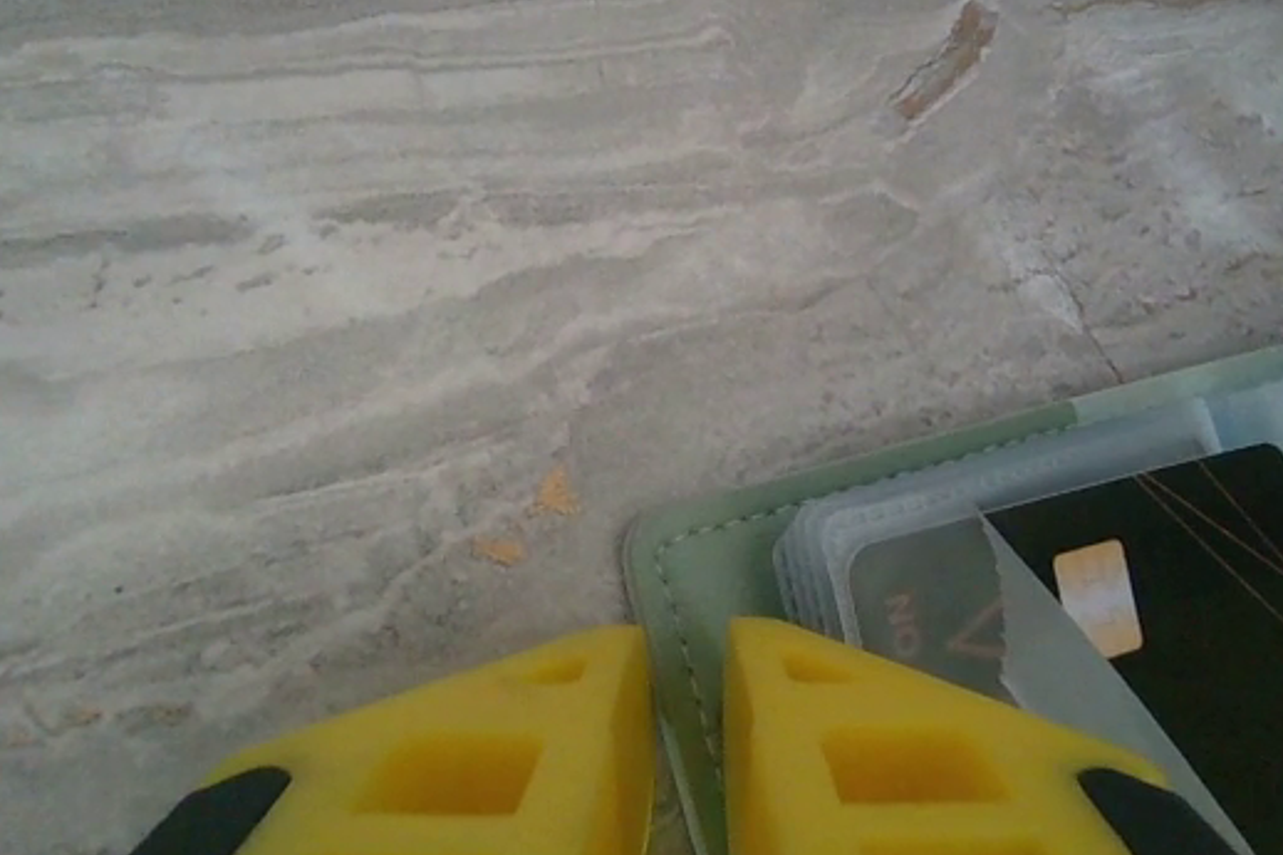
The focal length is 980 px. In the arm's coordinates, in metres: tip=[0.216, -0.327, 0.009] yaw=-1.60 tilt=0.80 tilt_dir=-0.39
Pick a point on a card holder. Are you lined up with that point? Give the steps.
Card holder: at (677, 568)
Where the gripper would land if it went straight down: (672, 672)
Offset right in the picture ~ 0.001 m
Offset up in the picture ~ 0.009 m
Picture right, in the arm's axes = (cos(yaw), sin(yaw)) = (cos(-1.60), sin(-1.60)) = (-0.029, -1.000)
Picture up, in the arm's axes = (-sin(yaw), cos(yaw)) = (1.000, -0.029)
Move = offset right * picture right + offset up * picture up = 0.001 * (-0.029, -1.000) + 0.009 * (1.000, -0.029) = (0.009, -0.001) m
Goal = tip + move = (0.216, -0.327) + (0.009, -0.001) = (0.225, -0.328) m
Distance to move = sqrt(0.009**2 + (-0.001)**2) = 0.009 m
Lined up (within 0.02 m)? 0.009 < 0.02, so yes
